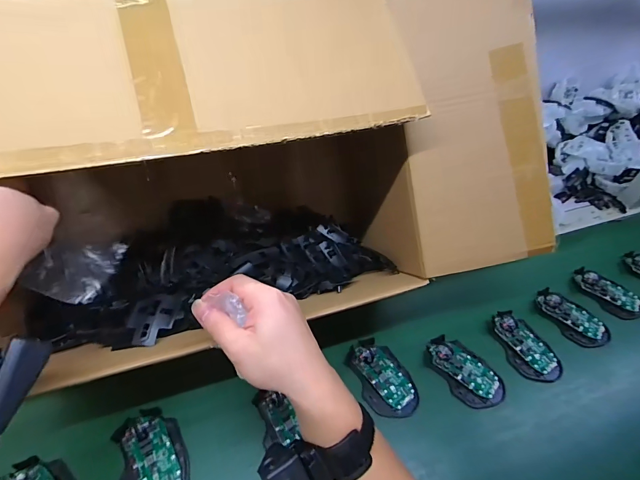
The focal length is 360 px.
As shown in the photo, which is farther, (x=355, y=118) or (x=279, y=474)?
(x=355, y=118)

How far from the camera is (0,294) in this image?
28.2cm

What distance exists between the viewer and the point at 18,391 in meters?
0.28

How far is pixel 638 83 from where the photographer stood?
32.71 inches

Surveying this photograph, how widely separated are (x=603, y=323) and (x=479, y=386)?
0.825ft

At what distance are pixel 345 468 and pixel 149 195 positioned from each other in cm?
44.6

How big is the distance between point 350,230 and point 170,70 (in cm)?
36.1

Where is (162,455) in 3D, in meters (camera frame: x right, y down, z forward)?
(-0.188, 0.259, 0.425)

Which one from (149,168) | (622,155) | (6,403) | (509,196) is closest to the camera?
(6,403)

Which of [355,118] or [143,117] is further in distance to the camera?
[355,118]

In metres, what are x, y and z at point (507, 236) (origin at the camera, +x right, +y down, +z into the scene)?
(0.248, -0.004, 0.472)

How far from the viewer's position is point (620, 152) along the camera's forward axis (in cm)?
82.3

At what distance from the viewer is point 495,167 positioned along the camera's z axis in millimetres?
461

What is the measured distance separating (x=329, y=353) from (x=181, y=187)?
337 mm

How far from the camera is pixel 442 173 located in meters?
0.55

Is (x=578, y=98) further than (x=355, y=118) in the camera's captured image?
Yes

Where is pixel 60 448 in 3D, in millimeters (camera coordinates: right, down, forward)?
(-309, 249, 424)

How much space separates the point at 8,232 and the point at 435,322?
54.9 cm

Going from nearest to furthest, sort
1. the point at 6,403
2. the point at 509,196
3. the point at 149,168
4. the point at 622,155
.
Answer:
the point at 6,403 → the point at 509,196 → the point at 149,168 → the point at 622,155

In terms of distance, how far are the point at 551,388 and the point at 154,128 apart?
599 millimetres

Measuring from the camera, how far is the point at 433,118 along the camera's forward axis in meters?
0.54

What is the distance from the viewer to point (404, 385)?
0.49 metres

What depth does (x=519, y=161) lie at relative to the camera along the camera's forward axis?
0.43 meters
